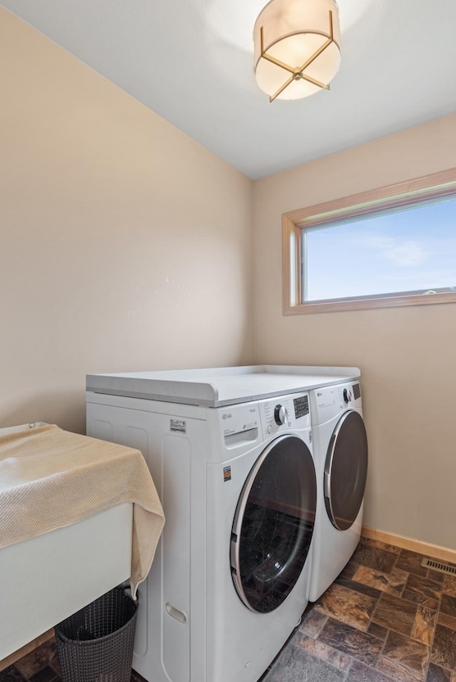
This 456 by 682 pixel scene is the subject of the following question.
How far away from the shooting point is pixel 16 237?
1.37 m

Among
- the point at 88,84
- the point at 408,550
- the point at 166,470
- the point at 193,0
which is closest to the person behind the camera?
the point at 166,470

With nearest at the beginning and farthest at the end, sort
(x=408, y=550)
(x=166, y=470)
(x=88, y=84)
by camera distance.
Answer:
(x=166, y=470), (x=88, y=84), (x=408, y=550)

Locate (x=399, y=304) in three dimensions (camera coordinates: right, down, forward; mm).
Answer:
(1034, -220, 2049)

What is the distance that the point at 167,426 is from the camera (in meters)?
1.10

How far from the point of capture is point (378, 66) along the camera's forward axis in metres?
1.61

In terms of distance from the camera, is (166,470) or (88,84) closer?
(166,470)

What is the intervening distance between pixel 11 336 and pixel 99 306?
41cm

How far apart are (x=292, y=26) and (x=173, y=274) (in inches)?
48.1

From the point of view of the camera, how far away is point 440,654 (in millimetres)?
1311

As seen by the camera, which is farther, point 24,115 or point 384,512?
point 384,512

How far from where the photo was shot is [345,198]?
2276mm

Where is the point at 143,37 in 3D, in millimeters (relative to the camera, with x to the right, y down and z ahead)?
(-358, -1300, 1494)

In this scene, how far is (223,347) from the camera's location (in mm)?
2397

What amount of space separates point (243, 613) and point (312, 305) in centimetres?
182

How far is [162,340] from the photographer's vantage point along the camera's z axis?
1.95 m

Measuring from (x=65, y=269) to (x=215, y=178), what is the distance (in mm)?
1328

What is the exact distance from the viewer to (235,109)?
6.29 feet

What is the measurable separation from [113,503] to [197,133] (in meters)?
2.10

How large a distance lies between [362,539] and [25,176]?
2640 mm

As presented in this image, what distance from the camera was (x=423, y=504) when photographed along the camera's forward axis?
1959mm

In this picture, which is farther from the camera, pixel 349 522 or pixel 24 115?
pixel 349 522

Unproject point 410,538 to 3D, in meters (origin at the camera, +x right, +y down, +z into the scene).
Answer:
(1.08, 1.17, 1.99)
